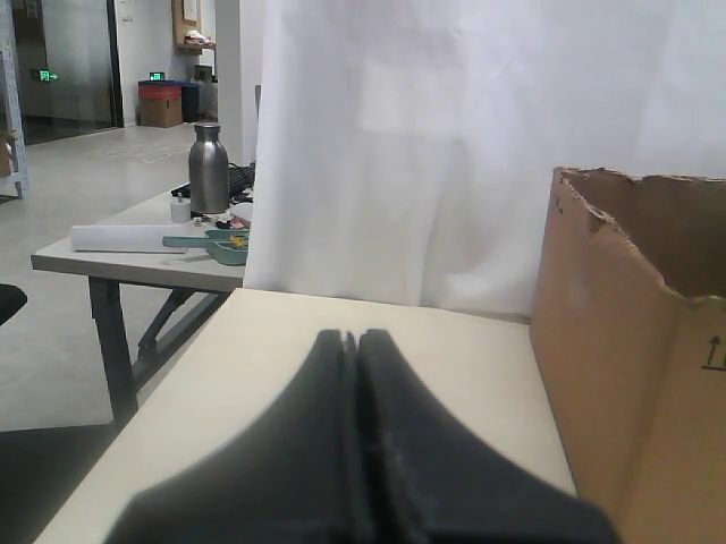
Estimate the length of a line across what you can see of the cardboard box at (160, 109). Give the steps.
Physical span ≈ 27.5 cm
Edge pixels: (160, 99), (161, 128)
Apparent span = √((161 - 160)² + (128 - 99)²) = 29 px
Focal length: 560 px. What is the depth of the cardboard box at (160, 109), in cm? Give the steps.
Depth = focal length · physical span / apparent span = 560 · 27.5 / 29 = 531.0 cm
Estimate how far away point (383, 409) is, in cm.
8.6
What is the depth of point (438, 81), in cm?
60.7
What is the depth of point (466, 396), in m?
0.53
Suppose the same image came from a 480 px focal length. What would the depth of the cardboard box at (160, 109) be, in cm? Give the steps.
Depth = focal length · physical span / apparent span = 480 · 27.5 / 29 = 455.2 cm
